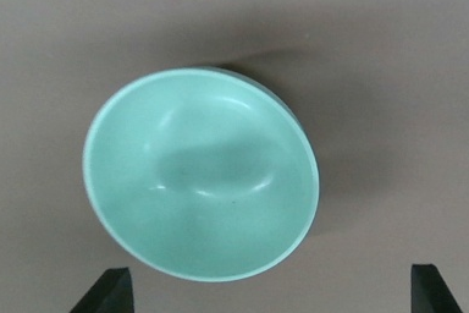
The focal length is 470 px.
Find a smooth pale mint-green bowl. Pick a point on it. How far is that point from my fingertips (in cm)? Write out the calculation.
Where the fingertips would meet: at (272, 274), depth ≈ 16.4 cm
Smooth pale mint-green bowl: at (200, 176), depth ≈ 32.3 cm
Ahead = object depth − fingertip depth = 32.3 − 16.4 = 15.9 cm
Right of the fingertips ≈ -5.9 cm
Down from the fingertips ≈ -0.9 cm
Straight-line distance = √(ahead² + right² + down²) = √(15.9² + (-5.9)² + (-0.9)²) = 17.0 cm
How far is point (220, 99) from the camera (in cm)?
30.3
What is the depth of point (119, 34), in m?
0.297
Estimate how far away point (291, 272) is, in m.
0.348
